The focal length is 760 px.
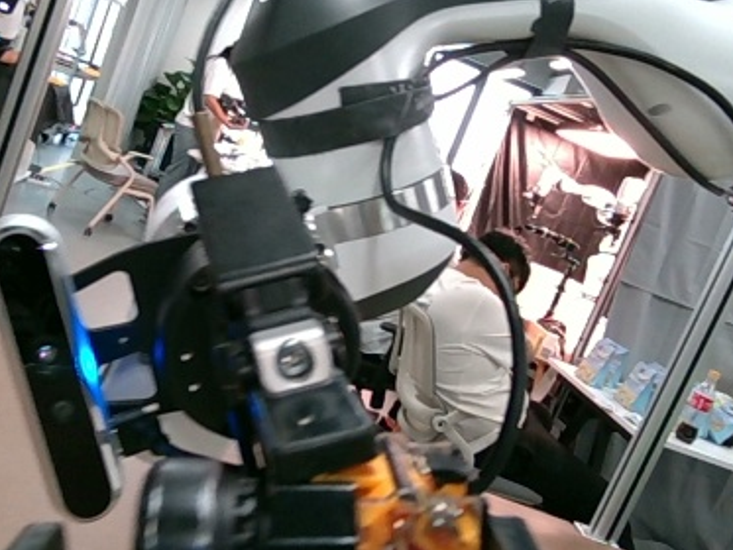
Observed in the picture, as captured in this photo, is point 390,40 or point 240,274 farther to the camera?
point 390,40

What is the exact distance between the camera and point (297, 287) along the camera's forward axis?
0.20m

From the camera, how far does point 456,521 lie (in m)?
0.15

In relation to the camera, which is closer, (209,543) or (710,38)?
(209,543)

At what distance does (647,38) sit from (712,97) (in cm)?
4.9

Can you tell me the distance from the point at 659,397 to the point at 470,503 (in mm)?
1369

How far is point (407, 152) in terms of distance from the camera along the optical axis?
0.38m

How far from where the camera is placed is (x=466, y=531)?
0.15 m

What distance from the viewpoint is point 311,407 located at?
0.569 ft

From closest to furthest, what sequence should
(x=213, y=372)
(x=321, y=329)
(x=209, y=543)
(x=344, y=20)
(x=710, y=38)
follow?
(x=209, y=543)
(x=321, y=329)
(x=213, y=372)
(x=344, y=20)
(x=710, y=38)

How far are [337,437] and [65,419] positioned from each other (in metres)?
0.08

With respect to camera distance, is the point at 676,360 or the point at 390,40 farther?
the point at 676,360

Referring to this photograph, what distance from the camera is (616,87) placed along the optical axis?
1.495 feet

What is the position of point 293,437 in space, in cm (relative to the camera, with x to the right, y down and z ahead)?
(-1.6, 3.5, 16.6)

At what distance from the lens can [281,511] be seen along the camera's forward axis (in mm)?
156

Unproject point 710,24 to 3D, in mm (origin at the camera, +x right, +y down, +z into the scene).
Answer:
(194, -142, 434)

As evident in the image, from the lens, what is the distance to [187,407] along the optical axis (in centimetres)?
22.8

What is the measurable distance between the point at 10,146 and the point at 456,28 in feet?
3.18

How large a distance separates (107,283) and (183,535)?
0.12m

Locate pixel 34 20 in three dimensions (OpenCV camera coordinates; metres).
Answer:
(-0.506, -0.388, 1.119)

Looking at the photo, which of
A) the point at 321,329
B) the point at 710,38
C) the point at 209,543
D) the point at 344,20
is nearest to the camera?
the point at 209,543

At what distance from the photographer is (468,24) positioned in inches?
15.44

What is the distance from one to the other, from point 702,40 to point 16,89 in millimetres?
1020
